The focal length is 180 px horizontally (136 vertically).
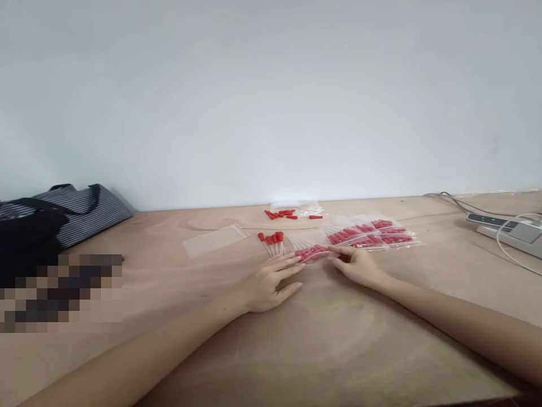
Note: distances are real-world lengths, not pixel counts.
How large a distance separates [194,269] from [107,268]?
21.6 centimetres

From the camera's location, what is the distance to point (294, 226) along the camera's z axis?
52.2 centimetres

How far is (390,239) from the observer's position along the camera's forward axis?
0.401 meters

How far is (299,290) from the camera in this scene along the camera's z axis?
0.997ft

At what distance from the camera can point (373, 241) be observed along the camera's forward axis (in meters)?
0.394

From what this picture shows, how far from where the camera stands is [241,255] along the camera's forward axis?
1.354 ft

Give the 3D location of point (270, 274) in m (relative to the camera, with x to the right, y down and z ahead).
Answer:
(0.001, 0.153, 0.289)

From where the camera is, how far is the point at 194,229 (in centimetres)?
56.4

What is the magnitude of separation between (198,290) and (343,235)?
33.7 cm

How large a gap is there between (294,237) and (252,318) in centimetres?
23.8

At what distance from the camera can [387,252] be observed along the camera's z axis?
364mm

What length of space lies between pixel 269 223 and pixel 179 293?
301mm

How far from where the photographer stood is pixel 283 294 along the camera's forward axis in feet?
0.931

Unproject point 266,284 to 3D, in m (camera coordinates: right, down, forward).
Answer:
(-0.005, 0.166, 0.277)

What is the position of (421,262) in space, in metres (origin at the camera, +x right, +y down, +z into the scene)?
(0.307, 0.160, 0.327)

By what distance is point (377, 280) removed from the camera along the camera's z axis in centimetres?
25.1
